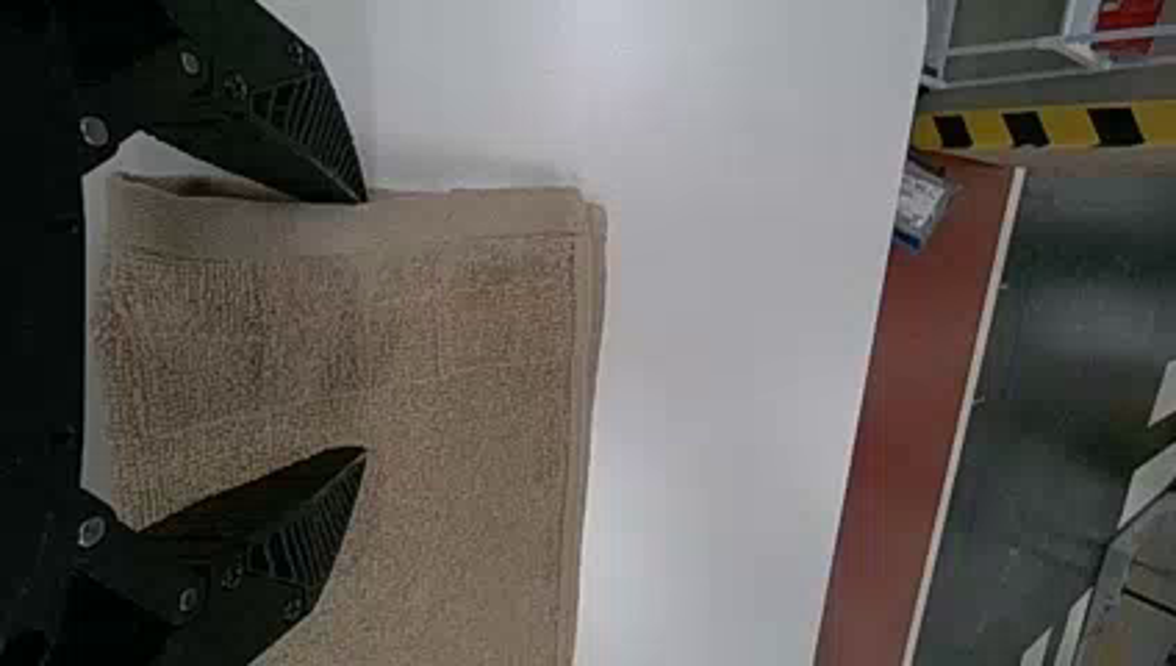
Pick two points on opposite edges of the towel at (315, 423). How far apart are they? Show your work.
Physical span ≈ 16.9 cm
Endpoints: (106, 417), (588, 432)
Span in the image = √((588 − 106)² + (432 − 417)²) = 482 px
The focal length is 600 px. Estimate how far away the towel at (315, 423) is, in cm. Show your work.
Depth = focal length × physical span / span in the image = 600 × 16.9 / 482 = 21.0 cm
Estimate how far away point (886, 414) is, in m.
2.189
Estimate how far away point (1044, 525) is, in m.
3.651
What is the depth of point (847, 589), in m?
2.304
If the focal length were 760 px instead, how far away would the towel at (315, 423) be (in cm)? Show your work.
Depth = focal length × physical span / span in the image = 760 × 16.9 / 482 = 26.6 cm
